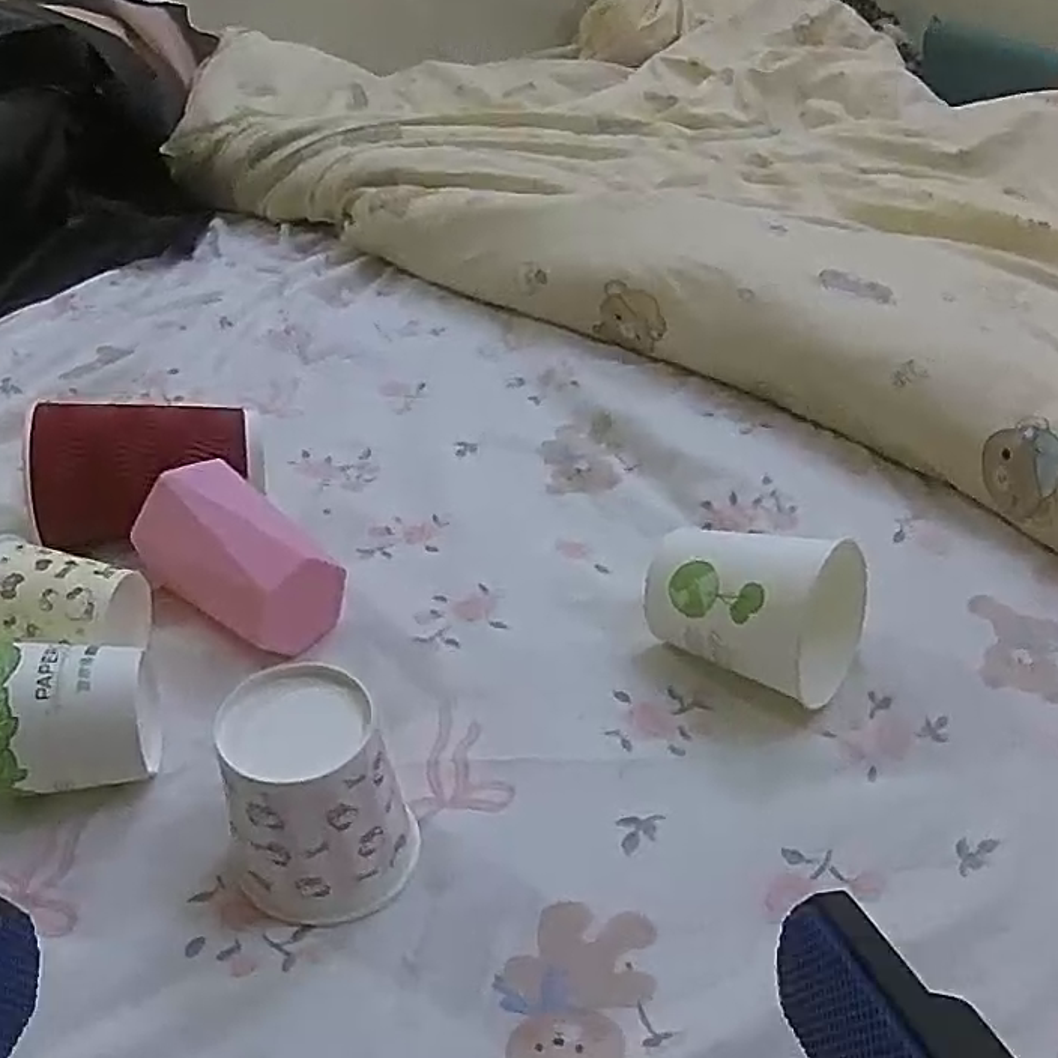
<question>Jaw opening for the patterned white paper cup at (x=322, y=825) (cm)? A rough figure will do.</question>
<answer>6 centimetres</answer>
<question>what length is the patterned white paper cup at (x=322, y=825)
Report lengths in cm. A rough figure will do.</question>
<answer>9 centimetres</answer>
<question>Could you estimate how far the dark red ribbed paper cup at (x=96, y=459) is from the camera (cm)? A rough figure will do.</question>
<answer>45 centimetres</answer>
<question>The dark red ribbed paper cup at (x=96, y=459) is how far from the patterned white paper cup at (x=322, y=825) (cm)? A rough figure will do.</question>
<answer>26 centimetres</answer>
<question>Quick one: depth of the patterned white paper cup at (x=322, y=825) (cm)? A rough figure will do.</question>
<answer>29 centimetres</answer>
